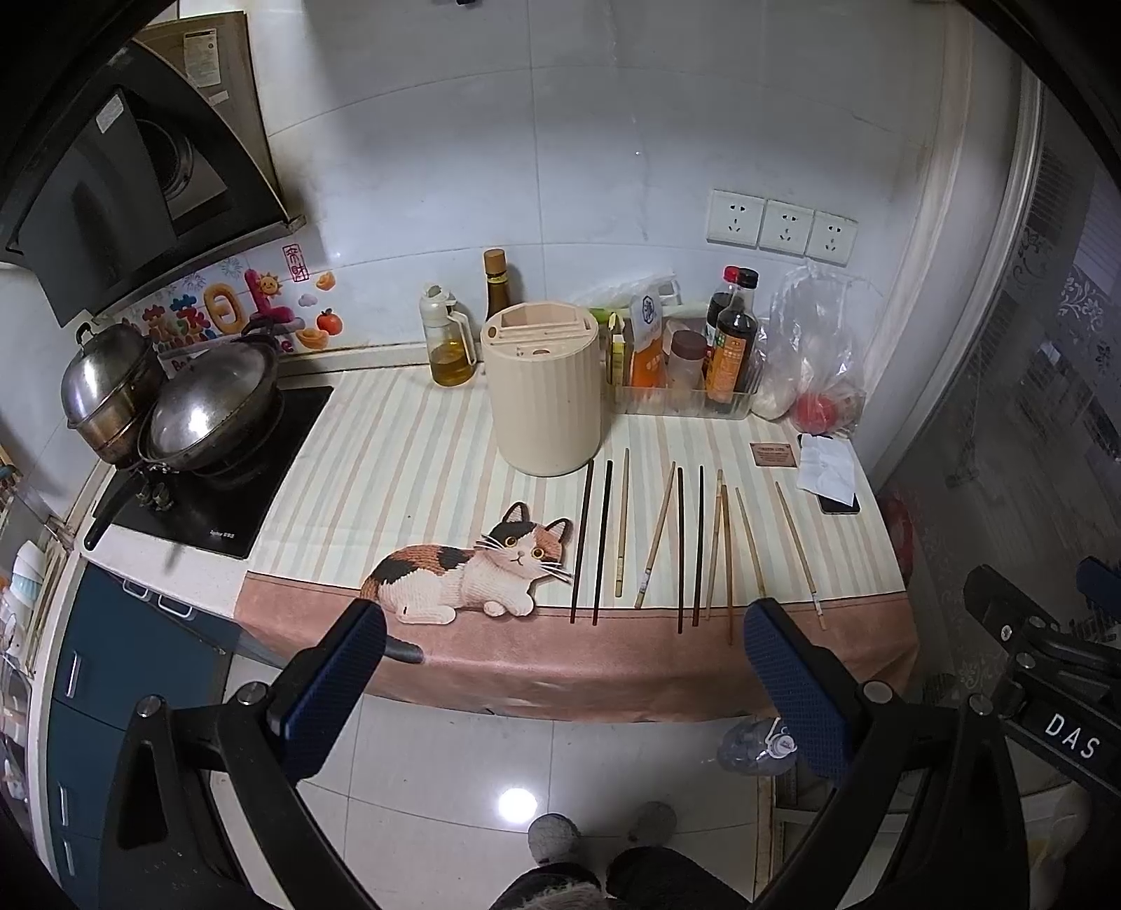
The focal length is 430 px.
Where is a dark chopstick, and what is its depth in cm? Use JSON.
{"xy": [589, 463], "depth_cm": 62.3}
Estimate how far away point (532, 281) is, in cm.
67.2
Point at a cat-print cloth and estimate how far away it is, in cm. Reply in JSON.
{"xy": [422, 582], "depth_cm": 50.8}
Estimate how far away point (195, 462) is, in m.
0.492
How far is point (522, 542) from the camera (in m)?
0.545
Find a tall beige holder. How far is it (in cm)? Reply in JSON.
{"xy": [539, 348], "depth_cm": 47.8}
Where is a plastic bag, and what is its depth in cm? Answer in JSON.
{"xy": [811, 358], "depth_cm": 59.5}
